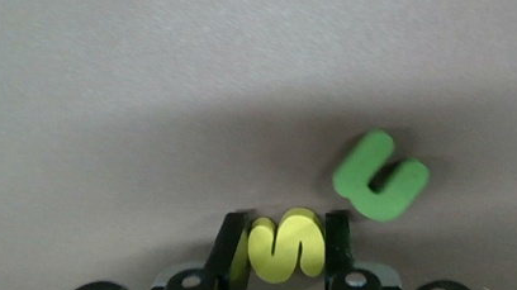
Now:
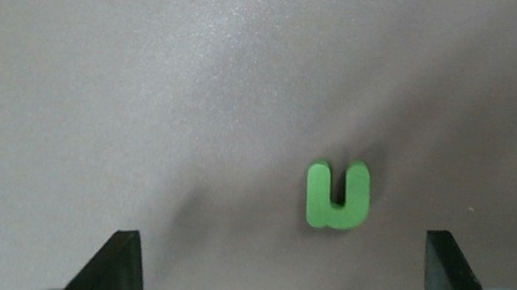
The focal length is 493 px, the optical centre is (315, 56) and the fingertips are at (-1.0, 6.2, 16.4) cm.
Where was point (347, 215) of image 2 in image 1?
[376, 205]
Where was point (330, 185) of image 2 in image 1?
[381, 163]
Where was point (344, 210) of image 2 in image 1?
[376, 197]
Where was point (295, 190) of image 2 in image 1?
[342, 143]
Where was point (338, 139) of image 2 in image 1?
[414, 127]
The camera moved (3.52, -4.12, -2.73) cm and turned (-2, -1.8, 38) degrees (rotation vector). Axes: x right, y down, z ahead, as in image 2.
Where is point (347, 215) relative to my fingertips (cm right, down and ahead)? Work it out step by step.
In image 1: (376, 205)
Lens distortion: small
With the camera's turn undone = (376, 205) rotated by (2, 1.8, -38) degrees = (464, 115)
Shift in x = 464 − 347 = 117 px
Pixels from centre = 464 − 315 = 149 px
Depth = (focal length × move right − pixels from centre × move ahead) / shift = (493 × 3.52 − 149 × (-2.73)) / 117 = (1735.36 − (-406.77)) / 117 = 2142.13 / 117 = 18.3 cm
Right of the camera = (x − centre x) × depth / focal length = (347 − 315) × 18.3 / 493 = 1.2 cm
Down from the camera = (y − centre y) × depth / focal length = (215 − 56) × 18.3 / 493 = 5.9 cm
Offset = (right, down, depth) − fingertips = (1.2, 5.9, 18.3) − (-1.0, 6.2, 16.4) = (2.2, -0.3, 1.9) cm
Between the fingers? no
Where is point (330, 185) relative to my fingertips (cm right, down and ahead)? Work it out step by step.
In image 1: (381, 163)
Lens distortion: small
With the camera's turn undone = (381, 163) rotated by (2, 1.8, -38) degrees = (442, 79)
Shift in x = 442 − 330 = 112 px
Pixels from centre = 442 − 315 = 127 px
Depth = (focal length × move right − pixels from centre × move ahead) / shift = (493 × 3.52 − 127 × (-2.73)) / 112 = (1735.36 − (-346.71)) / 112 = 2082.07 / 112 = 18.6 cm
Right of the camera = (x − centre x) × depth / focal length = (330 − 315) × 18.6 / 493 = 0.6 cm
Down from the camera = (y − centre y) × depth / focal length = (185 − 56) × 18.6 / 493 = 4.9 cm
Offset = (right, down, depth) − fingertips = (0.6, 4.9, 18.6) − (-1.0, 6.2, 16.4) = (1.6, -1.3, 2.2) cm
Between the fingers? no
